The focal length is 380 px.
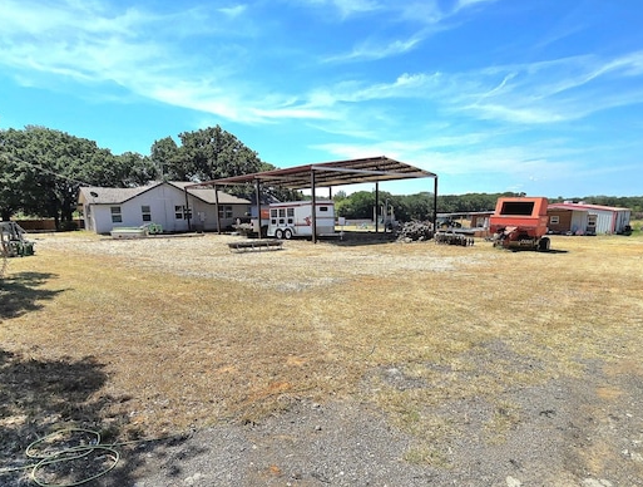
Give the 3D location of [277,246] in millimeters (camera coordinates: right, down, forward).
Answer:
(-2315, 173, 20124)

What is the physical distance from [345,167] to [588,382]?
20486mm

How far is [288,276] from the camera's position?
1153 cm

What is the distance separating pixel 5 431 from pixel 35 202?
136ft

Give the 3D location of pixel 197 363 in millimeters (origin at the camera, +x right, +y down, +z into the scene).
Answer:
(-1630, 1577, 5004)

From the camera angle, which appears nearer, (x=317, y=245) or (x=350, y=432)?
(x=350, y=432)

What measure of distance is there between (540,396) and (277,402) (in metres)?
2.88

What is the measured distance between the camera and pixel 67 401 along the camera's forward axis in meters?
4.05

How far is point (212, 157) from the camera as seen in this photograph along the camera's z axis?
47.2m

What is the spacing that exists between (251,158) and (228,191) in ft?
17.4

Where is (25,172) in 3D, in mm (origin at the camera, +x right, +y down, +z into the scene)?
(-26807, -6413, 34677)

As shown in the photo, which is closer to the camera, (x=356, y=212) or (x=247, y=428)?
(x=247, y=428)

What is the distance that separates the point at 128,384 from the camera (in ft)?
14.5

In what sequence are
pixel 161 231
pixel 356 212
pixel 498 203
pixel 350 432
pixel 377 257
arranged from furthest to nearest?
pixel 356 212 > pixel 161 231 > pixel 498 203 > pixel 377 257 > pixel 350 432

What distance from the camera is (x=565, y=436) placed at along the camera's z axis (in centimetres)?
340

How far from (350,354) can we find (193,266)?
9.53 metres

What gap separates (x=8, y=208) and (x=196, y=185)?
19621 millimetres

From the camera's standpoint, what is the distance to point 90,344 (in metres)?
5.69

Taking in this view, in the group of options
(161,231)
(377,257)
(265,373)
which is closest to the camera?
(265,373)

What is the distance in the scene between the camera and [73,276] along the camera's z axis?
11.2 meters

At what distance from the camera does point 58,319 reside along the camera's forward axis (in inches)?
271

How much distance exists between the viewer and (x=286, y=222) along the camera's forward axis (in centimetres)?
2569

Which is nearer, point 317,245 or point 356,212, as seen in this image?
point 317,245
